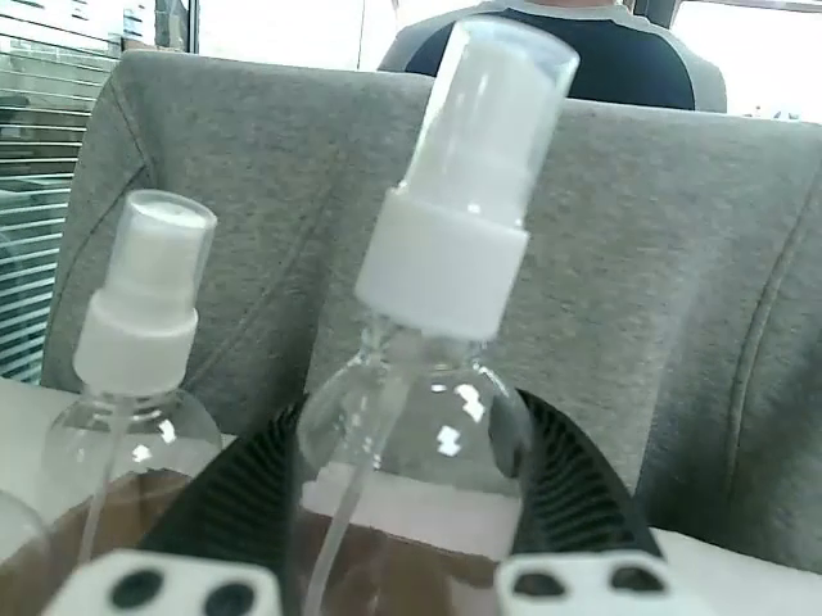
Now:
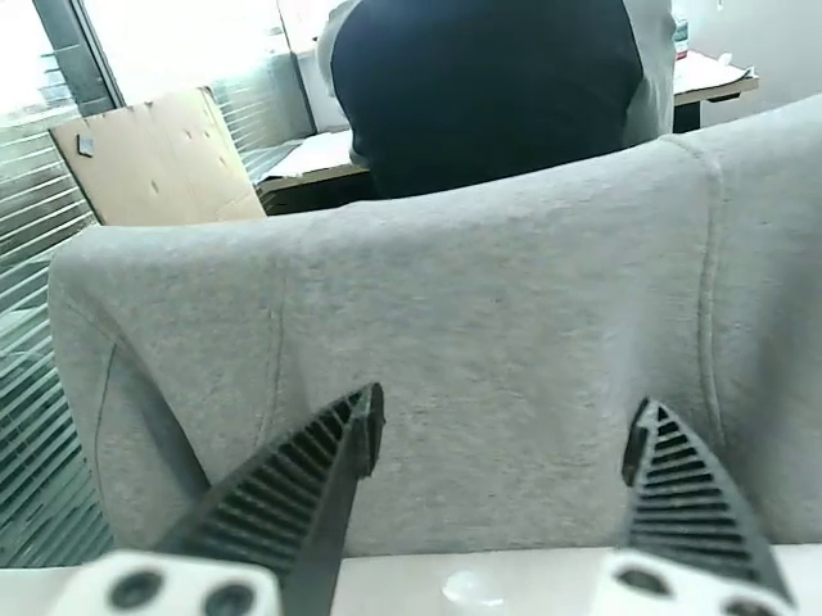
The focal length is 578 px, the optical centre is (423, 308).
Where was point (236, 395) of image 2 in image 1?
[254, 241]
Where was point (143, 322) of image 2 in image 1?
[191, 130]
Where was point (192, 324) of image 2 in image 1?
[242, 148]
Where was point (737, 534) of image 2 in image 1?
on the gripper
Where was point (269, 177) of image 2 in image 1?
hidden
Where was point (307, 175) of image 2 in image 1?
hidden
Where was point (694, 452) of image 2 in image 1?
on the gripper
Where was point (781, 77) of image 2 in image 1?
hidden
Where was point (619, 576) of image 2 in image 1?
on the gripper
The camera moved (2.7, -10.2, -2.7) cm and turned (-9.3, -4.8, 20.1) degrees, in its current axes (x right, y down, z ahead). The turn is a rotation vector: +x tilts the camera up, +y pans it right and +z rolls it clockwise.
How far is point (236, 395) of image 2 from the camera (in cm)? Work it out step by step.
Match in image 1: (254, 241)
Lens distortion: small
Corrected for the turn = (254, 241) rotated by (9.3, 4.8, -20.1) degrees = (272, 203)
Shift in y = 203 - 395 = -192 px
Pixels from centre = 203 - 308 = -105 px
Depth = (focal length · move down - pixels from centre · move ahead) / shift = (578 · (-10.2) - (-105) · (-2.7)) / (-192) = (-5895.6 - 283.5) / (-192) = -6179.1 / (-192) = 32.2 cm
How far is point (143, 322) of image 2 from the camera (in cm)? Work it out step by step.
Match in image 1: (191, 130)
Lens distortion: small
Corrected for the turn = (191, 130) rotated by (9.3, 4.8, -20.1) degrees = (171, 118)
Shift in y = 118 - 322 = -204 px
Pixels from centre = 118 - 308 = -190 px
Depth = (focal length · move down - pixels from centre · move ahead) / shift = (578 · (-10.2) - (-190) · (-2.7)) / (-204) = (-5895.6 - 513) / (-204) = -6408.6 / (-204) = 31.4 cm
